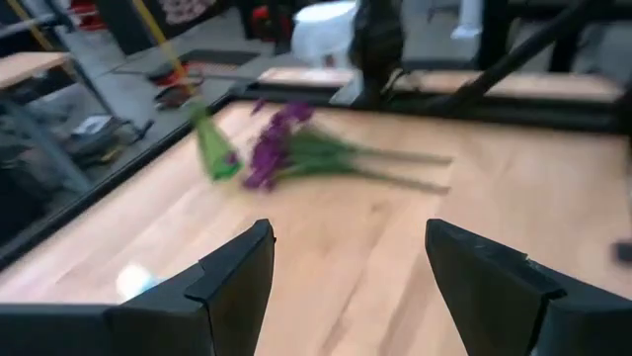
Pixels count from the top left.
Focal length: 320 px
distance camera the surface at (190, 29)
Tell me briefly.
Answer: Roughly 5.42 m.
distance camera the surface at (114, 23)
Tell me briefly.
Answer: Roughly 4.43 m.
distance camera the surface at (484, 308)
Tell me briefly.
Answer: Roughly 0.07 m.
distance camera the surface at (290, 33)
Tell me briefly.
Answer: Roughly 3.83 m.
